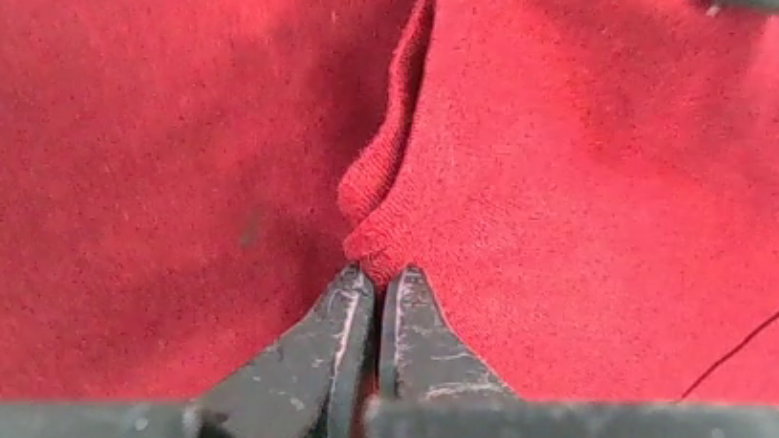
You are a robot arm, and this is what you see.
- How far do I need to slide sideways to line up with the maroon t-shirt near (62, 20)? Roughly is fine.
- 7 cm left
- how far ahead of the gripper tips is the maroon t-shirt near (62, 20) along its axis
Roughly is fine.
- Approximately 5 cm
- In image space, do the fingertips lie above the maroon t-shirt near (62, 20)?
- No
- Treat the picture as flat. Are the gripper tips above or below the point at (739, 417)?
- Above
